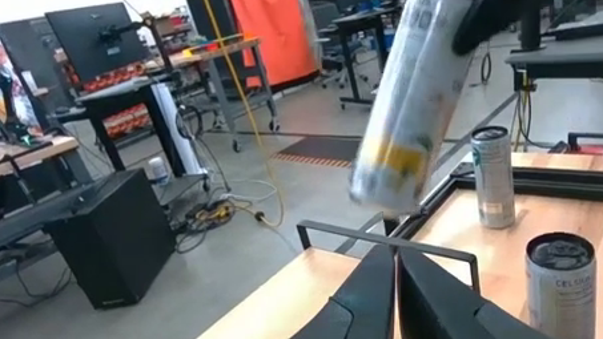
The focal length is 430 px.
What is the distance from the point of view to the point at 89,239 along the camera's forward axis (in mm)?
2211

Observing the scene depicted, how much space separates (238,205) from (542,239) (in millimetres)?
2912

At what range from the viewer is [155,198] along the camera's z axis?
2774 millimetres

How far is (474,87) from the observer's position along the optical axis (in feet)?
13.924

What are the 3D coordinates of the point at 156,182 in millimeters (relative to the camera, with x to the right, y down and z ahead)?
(-1131, 110, 3576)

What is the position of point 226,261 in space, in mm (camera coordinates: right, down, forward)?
(-419, 530, 2531)

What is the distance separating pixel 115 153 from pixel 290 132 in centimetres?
176.7

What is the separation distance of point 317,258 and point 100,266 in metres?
2.117

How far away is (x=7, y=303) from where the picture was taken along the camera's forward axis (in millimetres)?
2741

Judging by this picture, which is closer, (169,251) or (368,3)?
(169,251)

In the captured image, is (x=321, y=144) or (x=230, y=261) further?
(x=321, y=144)

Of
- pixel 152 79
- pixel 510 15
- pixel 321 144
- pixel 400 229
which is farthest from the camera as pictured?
pixel 321 144

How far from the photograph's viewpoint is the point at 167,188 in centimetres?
345.8

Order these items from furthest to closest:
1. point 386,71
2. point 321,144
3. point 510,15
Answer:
1. point 321,144
2. point 386,71
3. point 510,15

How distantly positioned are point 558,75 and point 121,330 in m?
2.161

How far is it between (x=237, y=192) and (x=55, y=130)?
1235 mm

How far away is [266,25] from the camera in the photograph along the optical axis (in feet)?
17.370

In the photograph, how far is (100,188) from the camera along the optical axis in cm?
250.5

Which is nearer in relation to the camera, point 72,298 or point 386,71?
point 386,71

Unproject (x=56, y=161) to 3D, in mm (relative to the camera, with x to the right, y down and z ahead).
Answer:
(-1463, -43, 2794)

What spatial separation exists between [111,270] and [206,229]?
30.68 inches

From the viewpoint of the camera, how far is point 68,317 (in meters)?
2.427

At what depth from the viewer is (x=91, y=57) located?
2.954 m
